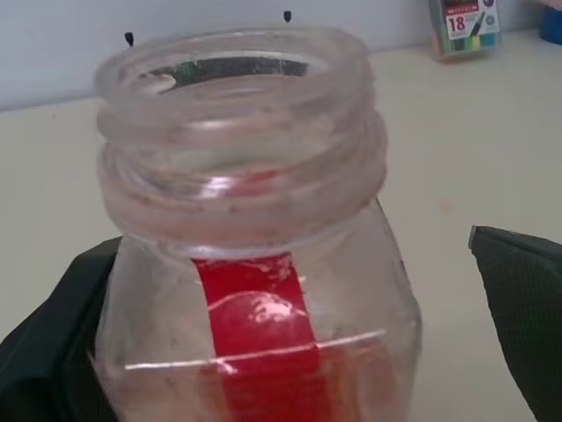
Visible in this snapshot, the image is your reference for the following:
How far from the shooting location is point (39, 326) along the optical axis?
0.213 ft

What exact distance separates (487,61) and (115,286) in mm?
565

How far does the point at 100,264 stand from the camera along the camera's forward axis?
75mm

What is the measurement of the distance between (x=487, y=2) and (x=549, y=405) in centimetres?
55.6

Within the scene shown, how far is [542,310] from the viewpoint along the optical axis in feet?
0.247

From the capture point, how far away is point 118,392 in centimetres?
6.9

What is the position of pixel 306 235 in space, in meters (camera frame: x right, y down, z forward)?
(0.004, 0.004, 0.073)

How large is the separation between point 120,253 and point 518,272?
0.071 meters

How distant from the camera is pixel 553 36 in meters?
0.565

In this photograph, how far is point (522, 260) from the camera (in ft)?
0.265

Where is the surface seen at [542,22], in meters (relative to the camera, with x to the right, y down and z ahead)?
(0.341, -0.246, 0.580)

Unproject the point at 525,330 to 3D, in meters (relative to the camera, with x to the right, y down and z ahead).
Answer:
(0.043, 0.021, 0.080)

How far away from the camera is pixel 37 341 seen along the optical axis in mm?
63

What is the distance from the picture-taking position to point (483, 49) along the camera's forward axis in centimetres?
52.6

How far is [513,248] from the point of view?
0.276 ft
